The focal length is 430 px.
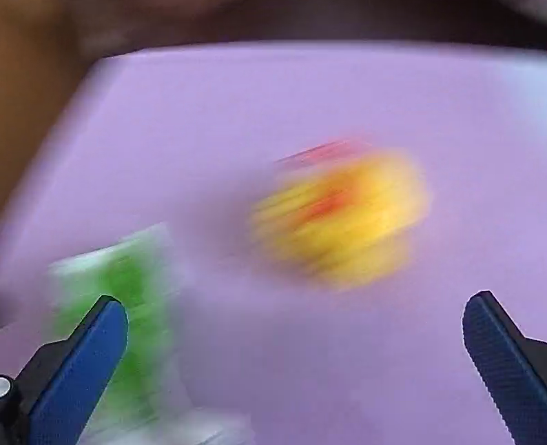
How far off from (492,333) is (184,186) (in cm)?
17.7

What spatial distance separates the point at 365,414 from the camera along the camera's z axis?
14.1cm

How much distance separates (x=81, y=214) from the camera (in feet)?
0.831

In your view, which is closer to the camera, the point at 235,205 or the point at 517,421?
the point at 517,421

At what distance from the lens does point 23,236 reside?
0.888ft

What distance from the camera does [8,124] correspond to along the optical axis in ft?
2.784

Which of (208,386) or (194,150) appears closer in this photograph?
(208,386)

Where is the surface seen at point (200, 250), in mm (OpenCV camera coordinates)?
(-35, 14, 204)

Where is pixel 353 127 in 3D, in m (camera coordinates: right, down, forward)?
(0.040, -0.046, 0.204)

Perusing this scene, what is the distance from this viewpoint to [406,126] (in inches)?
7.58

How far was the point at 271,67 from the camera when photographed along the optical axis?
24.9 cm

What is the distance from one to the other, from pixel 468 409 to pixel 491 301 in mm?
58

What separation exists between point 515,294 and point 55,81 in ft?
4.396

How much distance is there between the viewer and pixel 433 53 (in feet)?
0.682

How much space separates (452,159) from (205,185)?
12.5 centimetres

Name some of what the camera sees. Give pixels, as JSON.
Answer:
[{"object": "green wrapper", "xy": [137, 325]}]

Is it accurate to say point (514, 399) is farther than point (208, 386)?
No

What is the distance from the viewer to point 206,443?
0.157 m
